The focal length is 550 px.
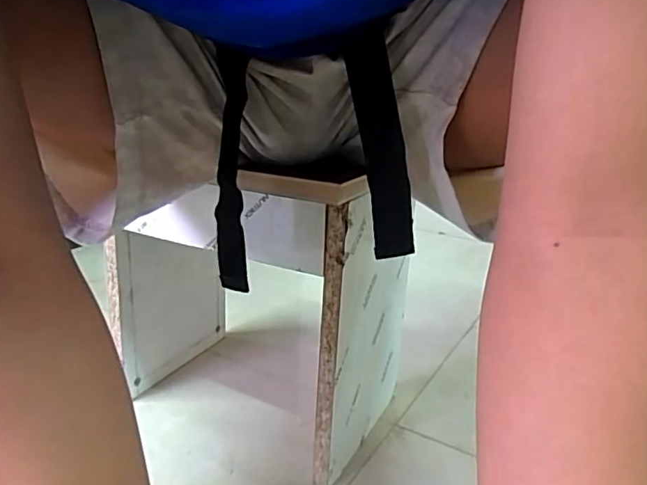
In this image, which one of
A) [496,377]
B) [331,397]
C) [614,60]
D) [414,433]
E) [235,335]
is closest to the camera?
[614,60]

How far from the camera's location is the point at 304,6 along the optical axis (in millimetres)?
244

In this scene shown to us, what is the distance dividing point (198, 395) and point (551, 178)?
0.566 m

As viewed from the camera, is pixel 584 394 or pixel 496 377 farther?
pixel 496 377

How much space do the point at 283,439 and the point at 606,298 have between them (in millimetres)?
479

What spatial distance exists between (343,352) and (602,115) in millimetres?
359

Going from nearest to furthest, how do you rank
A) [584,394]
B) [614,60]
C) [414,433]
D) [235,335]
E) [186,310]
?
[614,60], [584,394], [414,433], [186,310], [235,335]

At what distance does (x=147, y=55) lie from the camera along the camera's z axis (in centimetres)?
38.2

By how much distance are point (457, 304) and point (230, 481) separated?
0.586m

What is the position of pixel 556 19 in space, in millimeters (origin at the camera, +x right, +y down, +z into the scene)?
(94, -90, 217)

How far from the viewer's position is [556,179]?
238 millimetres

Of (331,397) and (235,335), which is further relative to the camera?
(235,335)

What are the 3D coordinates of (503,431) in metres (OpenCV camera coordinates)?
(0.081, 0.085, 0.252)

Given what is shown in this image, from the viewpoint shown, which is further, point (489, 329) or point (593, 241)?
point (489, 329)

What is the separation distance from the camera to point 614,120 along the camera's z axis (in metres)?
0.214

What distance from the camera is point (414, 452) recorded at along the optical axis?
0.634 metres

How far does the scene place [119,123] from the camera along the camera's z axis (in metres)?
0.386

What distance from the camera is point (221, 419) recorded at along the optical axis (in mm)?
658

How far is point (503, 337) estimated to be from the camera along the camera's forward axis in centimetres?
26.2

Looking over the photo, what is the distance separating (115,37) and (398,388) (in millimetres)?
559

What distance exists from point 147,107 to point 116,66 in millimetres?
39

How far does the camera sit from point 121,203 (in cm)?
42.3

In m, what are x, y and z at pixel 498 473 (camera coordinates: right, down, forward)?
(0.080, 0.105, 0.255)
